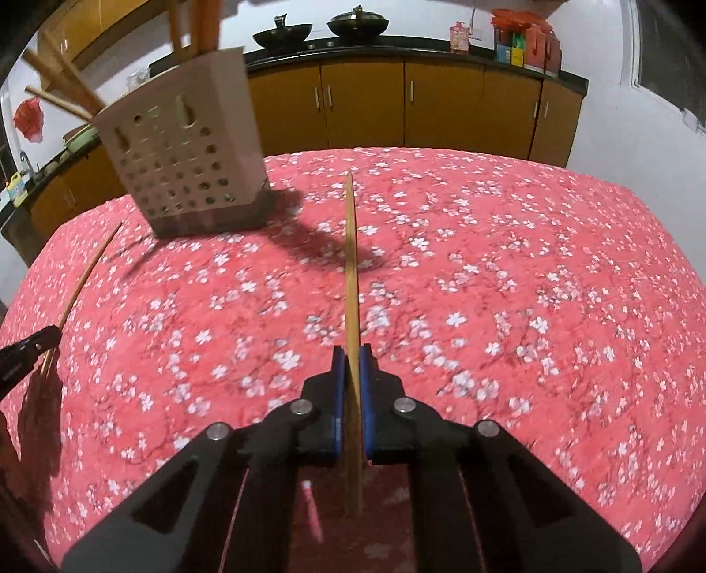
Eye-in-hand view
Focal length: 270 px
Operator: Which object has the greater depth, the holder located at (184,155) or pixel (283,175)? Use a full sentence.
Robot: Of the holder located at (184,155) and pixel (283,175), the one farther from the camera is pixel (283,175).
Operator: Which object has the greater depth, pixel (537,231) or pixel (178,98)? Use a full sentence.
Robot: Of pixel (537,231) and pixel (178,98), the one farther from the camera is pixel (537,231).
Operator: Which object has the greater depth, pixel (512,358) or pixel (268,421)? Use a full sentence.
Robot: Of pixel (512,358) and pixel (268,421), the one farther from the camera is pixel (512,358).
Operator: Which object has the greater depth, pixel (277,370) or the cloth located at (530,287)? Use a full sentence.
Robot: Of pixel (277,370) and the cloth located at (530,287), the one farther from the camera is the cloth located at (530,287).
